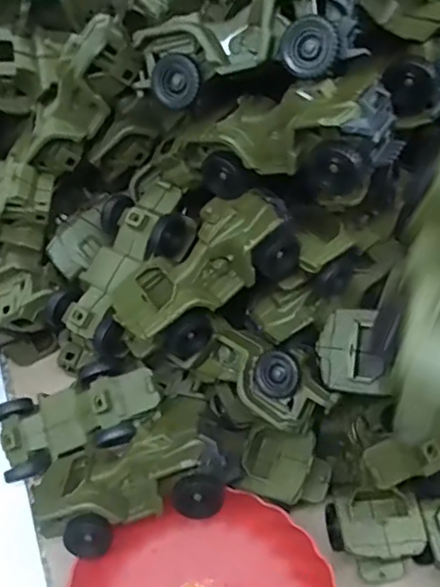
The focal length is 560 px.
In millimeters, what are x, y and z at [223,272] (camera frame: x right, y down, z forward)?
(2, -20, 538)

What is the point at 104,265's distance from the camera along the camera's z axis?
58.0cm

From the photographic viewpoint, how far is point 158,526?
561 mm

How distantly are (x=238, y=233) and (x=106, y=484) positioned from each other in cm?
25.9

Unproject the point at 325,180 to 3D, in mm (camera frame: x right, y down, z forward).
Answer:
(84, -90, 458)

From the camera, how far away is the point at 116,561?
544 mm

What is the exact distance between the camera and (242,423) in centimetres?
59.3

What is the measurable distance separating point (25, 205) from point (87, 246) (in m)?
0.084

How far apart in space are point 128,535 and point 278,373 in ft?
0.733

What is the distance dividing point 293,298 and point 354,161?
0.641 ft

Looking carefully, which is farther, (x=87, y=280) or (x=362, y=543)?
(x=87, y=280)

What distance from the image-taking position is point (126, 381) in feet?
1.819

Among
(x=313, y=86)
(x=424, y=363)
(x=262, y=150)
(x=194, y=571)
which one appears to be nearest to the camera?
(x=424, y=363)

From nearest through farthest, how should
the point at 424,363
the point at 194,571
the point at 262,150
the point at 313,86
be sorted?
the point at 424,363 → the point at 313,86 → the point at 262,150 → the point at 194,571

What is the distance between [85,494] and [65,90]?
1.262 feet

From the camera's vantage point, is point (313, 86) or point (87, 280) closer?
point (313, 86)

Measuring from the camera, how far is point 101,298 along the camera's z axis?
0.568 m

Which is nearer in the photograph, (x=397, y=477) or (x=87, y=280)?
(x=397, y=477)

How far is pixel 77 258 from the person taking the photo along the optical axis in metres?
0.612

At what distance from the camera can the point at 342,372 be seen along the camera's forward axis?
53.2 centimetres

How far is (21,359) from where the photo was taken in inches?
27.16

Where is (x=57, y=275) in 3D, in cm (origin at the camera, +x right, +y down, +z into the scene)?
(-17.7, -2.0, 60.4)

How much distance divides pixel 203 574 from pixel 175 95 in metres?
0.452
